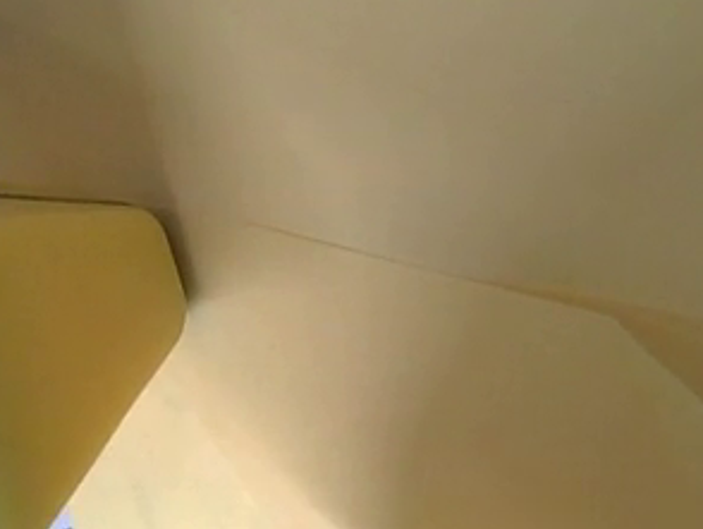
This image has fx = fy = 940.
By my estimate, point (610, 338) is 86 mm from the camera.
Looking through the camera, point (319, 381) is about 105 mm away.
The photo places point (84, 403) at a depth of 91 mm.
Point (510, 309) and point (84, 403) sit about 42 mm from each other.
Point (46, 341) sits 86 mm from the camera.
